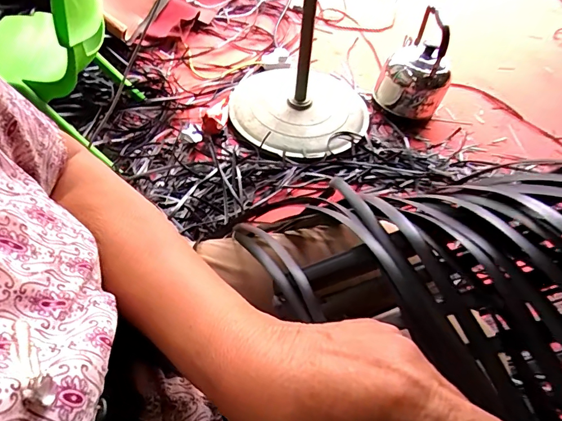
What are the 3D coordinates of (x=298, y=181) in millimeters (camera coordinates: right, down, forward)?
(46, -79, 1120)

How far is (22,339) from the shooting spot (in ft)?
0.511

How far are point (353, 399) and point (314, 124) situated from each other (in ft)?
3.638

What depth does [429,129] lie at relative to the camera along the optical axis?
133.5 cm

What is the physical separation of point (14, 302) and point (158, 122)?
3.614 feet

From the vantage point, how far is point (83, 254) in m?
0.217

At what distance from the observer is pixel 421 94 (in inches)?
51.80

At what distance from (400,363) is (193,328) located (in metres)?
0.101

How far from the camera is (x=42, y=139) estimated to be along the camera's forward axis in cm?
25.5

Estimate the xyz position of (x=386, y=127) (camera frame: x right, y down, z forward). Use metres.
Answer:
(0.328, -0.260, 1.312)

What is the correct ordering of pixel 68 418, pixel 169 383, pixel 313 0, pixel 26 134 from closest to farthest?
pixel 68 418 → pixel 26 134 → pixel 169 383 → pixel 313 0

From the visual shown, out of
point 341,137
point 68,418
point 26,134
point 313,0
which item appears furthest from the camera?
point 341,137

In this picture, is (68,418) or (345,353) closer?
(68,418)

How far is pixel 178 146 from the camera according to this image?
1168 mm

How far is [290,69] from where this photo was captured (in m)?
1.415

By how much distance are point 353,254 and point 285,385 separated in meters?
0.114

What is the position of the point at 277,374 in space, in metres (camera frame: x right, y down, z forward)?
(-0.002, 0.072, 0.181)

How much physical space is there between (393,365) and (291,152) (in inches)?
40.07

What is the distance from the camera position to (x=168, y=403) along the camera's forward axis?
260 millimetres

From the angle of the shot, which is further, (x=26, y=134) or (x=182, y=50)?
(x=182, y=50)

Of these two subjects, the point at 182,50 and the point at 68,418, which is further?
the point at 182,50

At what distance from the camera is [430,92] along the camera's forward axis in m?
1.294

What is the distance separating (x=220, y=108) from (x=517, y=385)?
44.61 inches
